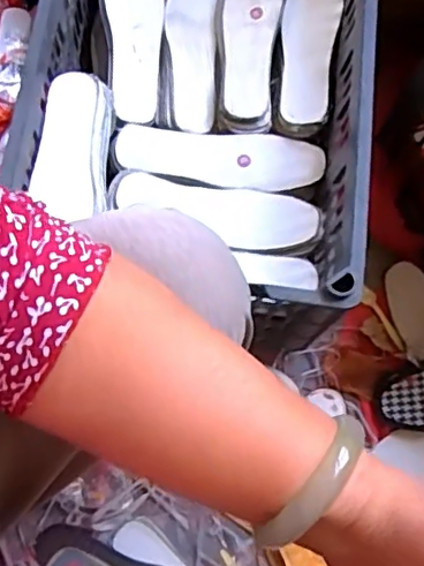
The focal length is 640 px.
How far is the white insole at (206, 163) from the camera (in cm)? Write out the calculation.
Edges: (113, 152), (325, 167)
Physical span: about 24.3 cm
Apparent span = sqrt((325 - 113)^2 + (167 - 152)^2) = 213 px
Distance from the camera = focal length * physical span / apparent span = 640 * 24.3 / 213 = 73.0 cm
